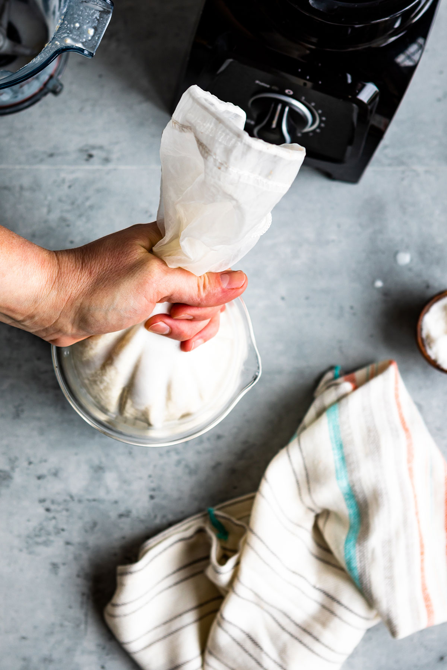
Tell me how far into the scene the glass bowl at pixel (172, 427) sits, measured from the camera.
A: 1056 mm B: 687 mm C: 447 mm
B
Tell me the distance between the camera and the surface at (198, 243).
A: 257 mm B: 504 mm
B
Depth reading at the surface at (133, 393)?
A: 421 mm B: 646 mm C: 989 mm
B
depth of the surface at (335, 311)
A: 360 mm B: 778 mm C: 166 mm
B
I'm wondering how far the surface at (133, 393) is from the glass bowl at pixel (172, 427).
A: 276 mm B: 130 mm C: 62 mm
C
